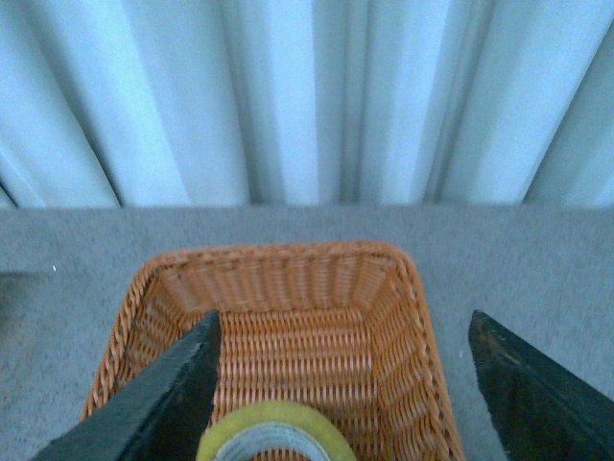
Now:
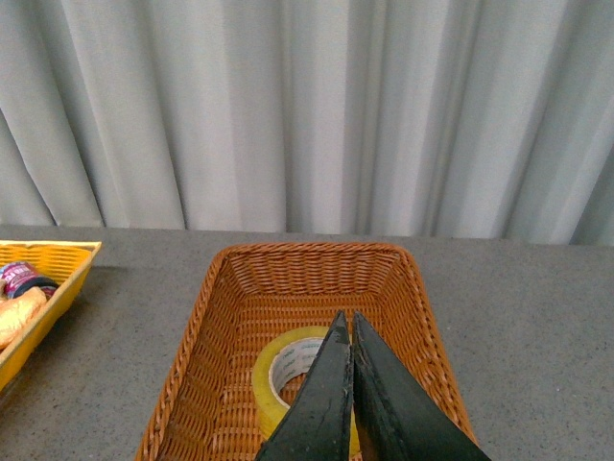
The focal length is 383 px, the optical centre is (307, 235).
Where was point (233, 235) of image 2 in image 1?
[181, 214]
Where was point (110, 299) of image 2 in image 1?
[13, 325]
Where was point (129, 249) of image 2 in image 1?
[46, 242]
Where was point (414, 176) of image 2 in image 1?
[418, 128]
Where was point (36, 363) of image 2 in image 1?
out of view
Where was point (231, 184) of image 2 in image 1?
[167, 151]
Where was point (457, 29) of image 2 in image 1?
out of view
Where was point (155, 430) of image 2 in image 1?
out of view
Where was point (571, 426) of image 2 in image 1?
out of view
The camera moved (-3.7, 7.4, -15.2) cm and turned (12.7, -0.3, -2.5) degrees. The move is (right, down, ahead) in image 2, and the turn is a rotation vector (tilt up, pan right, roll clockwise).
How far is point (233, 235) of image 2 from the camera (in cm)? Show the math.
In image 1: (181, 214)
Lens distortion: small
Without the rotation = (181, 214) rotated by (-12.7, 0.3, 2.5) degrees = (181, 294)
Parallax in y = 294 − 235 = 59 px
Pixels from centre = 294 − 235 = 59 px
Depth = (focal length × move down − pixels from centre × move ahead) / parallax = (383 × 7.4 − 59 × (-15.2)) / 59 = (2834.2 − (-896.8)) / 59 = 3731 / 59 = 63.2 cm
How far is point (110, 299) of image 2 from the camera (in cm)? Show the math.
In image 1: (13, 325)
Lens distortion: small
Without the rotation = (13, 325) rotated by (-12.7, 0.3, 2.5) degrees = (-12, 406)
Parallax in x = -12 − 110 = -122 px
Pixels from centre = -12 − 307 = -319 px
Depth = (focal length × move right − pixels from centre × move ahead) / parallax = (383 × (-3.7) − (-319) × (-15.2)) / (-122) = (-1417.1 − 4848.8) / (-122) = -6265.9 / (-122) = 51.4 cm
